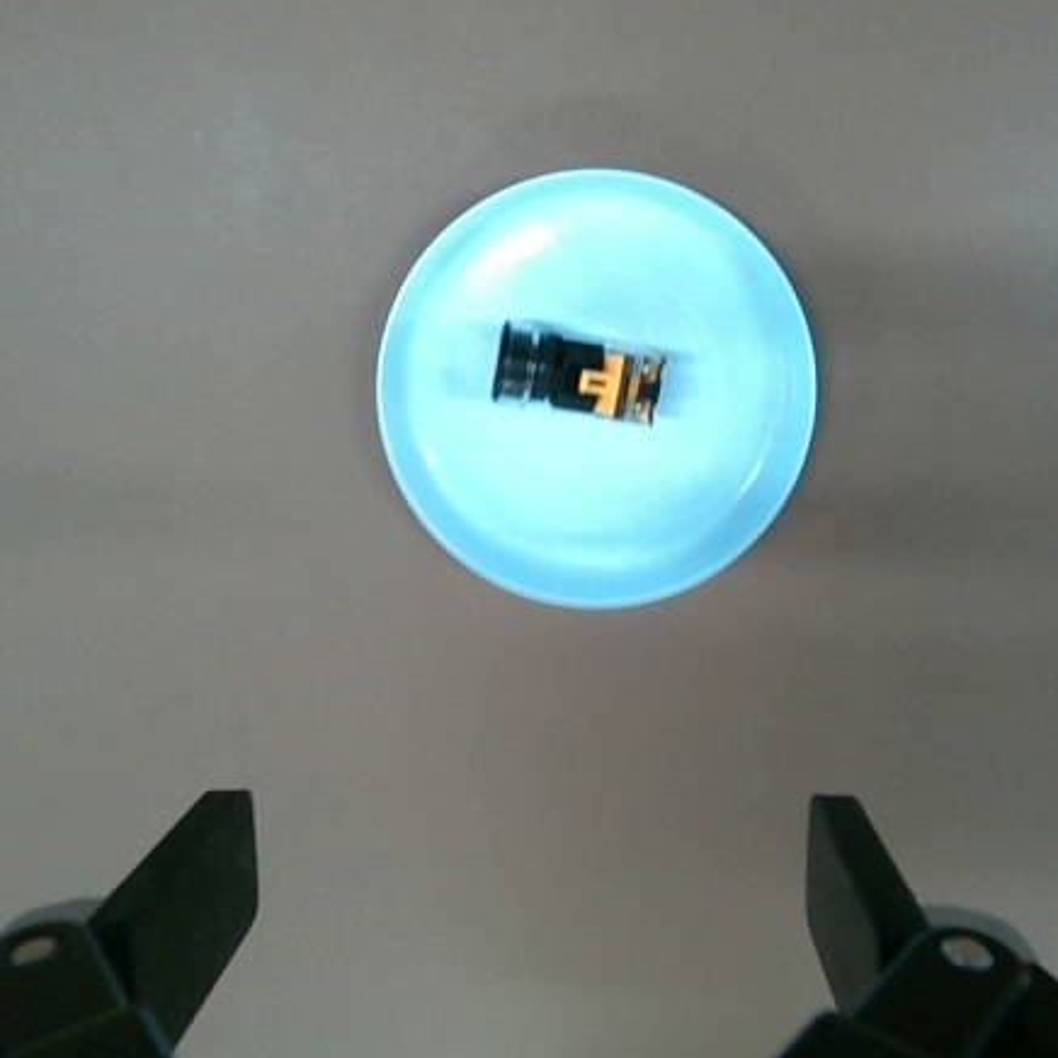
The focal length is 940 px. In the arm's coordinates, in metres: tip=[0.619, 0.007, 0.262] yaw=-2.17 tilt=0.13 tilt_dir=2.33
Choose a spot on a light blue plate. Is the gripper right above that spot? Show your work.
Light blue plate: pixel (578, 510)
Where the gripper would land: (584, 500)
Gap right in the picture ≈ -0.002 m
Gap up in the picture ≈ -0.004 m
Picture right, in the arm's axes = (cos(yaw), sin(yaw)) = (cos(-2.17), sin(-2.17)) = (-0.564, -0.826)
Picture up, in the arm's axes = (-sin(yaw), cos(yaw)) = (0.826, -0.564)
Move = gap right × picture right + gap up × picture up = -0.002 × (-0.564, -0.826) + (-0.004) × (0.826, -0.564) = (-0.002, 0.004) m
Target = tip + move = (0.619, 0.007) + (-0.002, 0.004) = (0.617, 0.011) m
Distance to move = √((-0.002)² + 0.004²) = 0.004 m
Lined up (within 0.02 m)? 0.004 < 0.02, so yes
